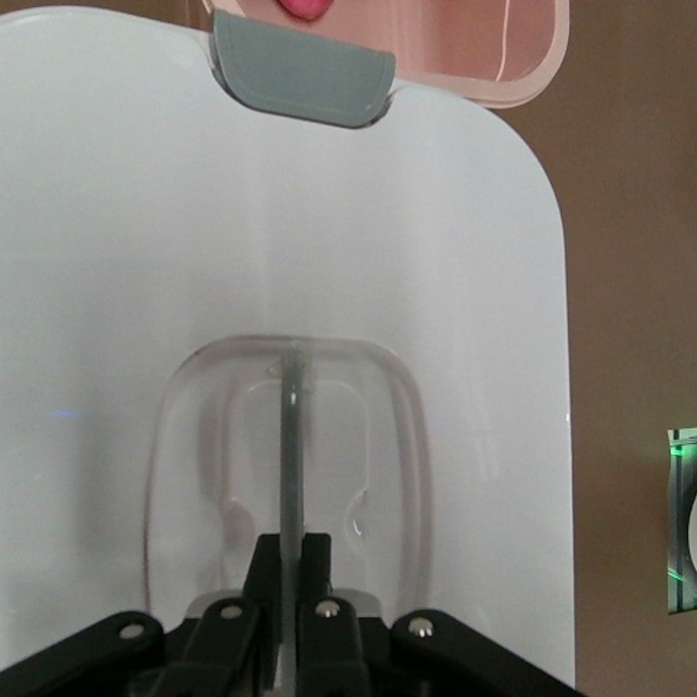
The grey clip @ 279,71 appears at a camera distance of 19.6 cm.
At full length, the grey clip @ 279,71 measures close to 6.4 cm.
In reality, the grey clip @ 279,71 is 3.0 cm wide.
